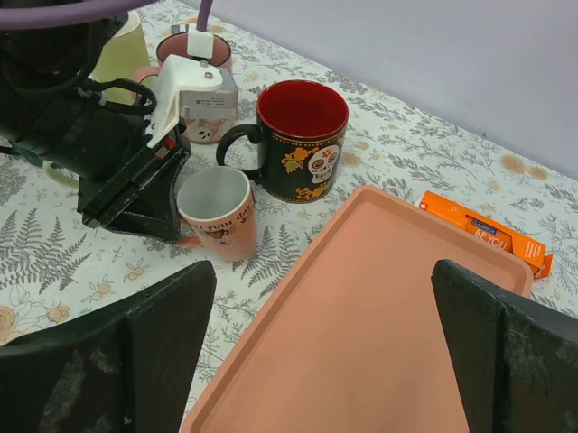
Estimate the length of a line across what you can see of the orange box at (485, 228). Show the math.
True size: about 17.0 cm
Opposite edges: (426, 192), (550, 268)
Size in pixels = sqrt((550 - 426)^2 + (268 - 192)^2) = 145 px
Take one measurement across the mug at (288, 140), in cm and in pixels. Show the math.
True size: about 14.2 cm
Opposite edges: (262, 186), (322, 84)
Size in pixels = sqrt((322 - 262)^2 + (186 - 84)^2) = 118 px
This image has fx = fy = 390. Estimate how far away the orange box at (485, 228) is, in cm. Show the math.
Distance from the camera = focal length * true size / size in pixels = 390 * 17.0 / 145 = 45.7 cm
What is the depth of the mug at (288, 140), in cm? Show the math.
Distance from the camera = focal length * true size / size in pixels = 390 * 14.2 / 118 = 46.9 cm
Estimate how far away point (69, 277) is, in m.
0.404
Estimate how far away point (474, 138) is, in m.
0.624
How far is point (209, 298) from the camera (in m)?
0.143
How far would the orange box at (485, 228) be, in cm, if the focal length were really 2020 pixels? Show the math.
Distance from the camera = focal length * true size / size in pixels = 2020 * 17.0 / 145 = 236.8 cm
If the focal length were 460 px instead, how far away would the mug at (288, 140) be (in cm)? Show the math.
Distance from the camera = focal length * true size / size in pixels = 460 * 14.2 / 118 = 55.4 cm
